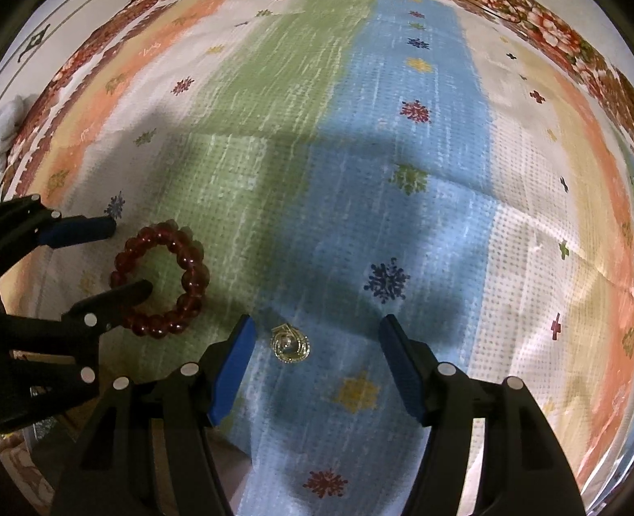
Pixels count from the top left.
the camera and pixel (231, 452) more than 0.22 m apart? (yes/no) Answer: No
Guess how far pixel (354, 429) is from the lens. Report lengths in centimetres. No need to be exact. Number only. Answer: 10
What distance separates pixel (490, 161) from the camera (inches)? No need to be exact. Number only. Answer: 5
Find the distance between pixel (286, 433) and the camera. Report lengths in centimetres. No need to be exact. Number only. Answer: 11
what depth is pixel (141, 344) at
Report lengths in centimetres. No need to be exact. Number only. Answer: 12
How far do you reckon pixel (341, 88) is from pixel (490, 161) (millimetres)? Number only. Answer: 115
